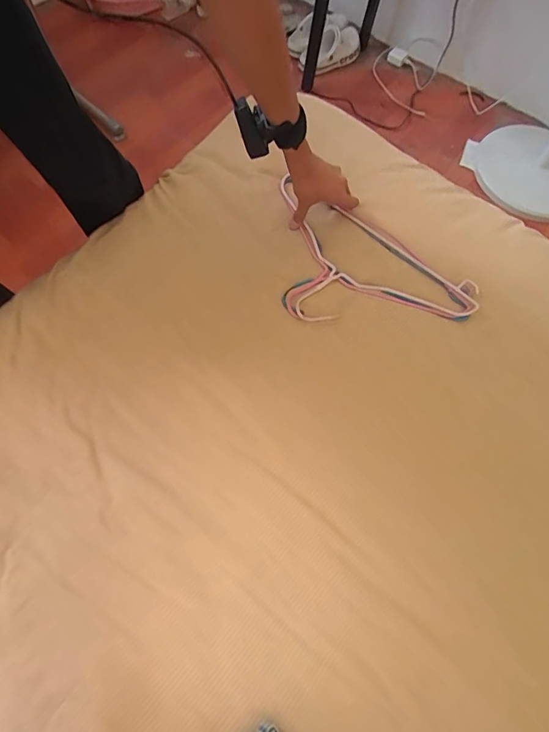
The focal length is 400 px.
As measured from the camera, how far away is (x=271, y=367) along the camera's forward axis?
60.7cm

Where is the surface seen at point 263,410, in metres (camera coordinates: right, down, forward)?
(-0.015, 0.064, 0.582)

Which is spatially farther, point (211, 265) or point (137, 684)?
point (211, 265)

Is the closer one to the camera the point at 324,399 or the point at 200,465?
the point at 200,465

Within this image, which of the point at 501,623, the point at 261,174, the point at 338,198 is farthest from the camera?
the point at 261,174

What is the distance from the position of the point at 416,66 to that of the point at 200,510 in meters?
1.64

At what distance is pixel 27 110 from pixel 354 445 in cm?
62.7

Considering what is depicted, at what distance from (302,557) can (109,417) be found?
0.32m

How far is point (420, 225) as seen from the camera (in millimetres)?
688

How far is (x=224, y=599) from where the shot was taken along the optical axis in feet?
1.59

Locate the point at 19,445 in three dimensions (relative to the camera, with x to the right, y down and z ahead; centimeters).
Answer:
(-34.5, 10.8, 54.8)

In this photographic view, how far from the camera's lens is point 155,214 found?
2.270ft

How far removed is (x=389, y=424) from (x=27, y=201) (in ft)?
3.83

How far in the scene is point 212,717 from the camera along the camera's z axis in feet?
1.43

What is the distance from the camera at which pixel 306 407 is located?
1.952ft

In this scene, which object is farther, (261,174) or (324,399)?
(261,174)

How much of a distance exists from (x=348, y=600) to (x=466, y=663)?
0.16 m

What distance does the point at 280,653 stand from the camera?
46.9 cm

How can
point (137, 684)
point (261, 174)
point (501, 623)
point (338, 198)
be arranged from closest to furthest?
point (137, 684) < point (501, 623) < point (338, 198) < point (261, 174)

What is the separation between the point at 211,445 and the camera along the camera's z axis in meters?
0.56

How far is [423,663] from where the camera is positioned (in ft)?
1.58

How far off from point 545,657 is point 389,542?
22.7cm

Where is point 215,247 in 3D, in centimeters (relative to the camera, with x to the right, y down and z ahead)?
(-9.8, -19.7, 67.4)
